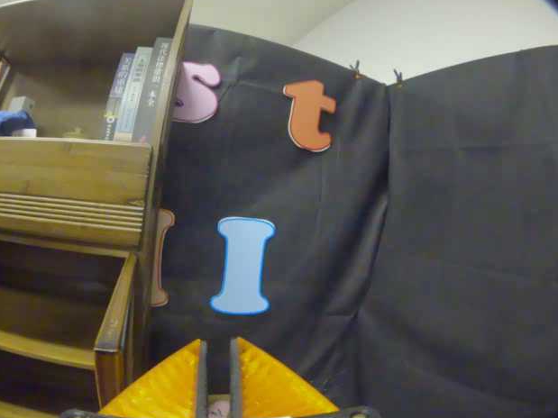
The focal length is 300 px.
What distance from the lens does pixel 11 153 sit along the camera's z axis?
0.26 metres

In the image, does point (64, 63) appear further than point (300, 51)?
No

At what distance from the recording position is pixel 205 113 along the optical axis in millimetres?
781

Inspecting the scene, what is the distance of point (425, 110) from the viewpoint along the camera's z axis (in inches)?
35.15

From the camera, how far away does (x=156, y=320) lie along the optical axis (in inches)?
27.57

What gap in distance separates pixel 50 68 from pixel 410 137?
119.6 cm

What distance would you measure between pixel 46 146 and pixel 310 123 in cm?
79.1

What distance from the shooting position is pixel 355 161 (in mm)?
988

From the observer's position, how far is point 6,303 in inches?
15.32

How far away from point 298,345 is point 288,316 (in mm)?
144

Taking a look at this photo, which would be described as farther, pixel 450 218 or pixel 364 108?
pixel 364 108

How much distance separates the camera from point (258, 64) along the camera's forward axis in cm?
86.2

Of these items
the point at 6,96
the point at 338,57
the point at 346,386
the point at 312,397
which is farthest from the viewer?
the point at 338,57

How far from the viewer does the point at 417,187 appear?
2.891 ft

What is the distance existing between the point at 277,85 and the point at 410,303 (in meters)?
0.88

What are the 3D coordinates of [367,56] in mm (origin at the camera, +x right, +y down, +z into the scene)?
(559, -980, 1403)

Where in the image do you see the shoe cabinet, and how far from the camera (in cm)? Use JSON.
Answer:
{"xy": [15, 252], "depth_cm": 49.5}

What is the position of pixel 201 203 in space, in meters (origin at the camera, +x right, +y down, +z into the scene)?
(-0.211, -0.019, 0.771)
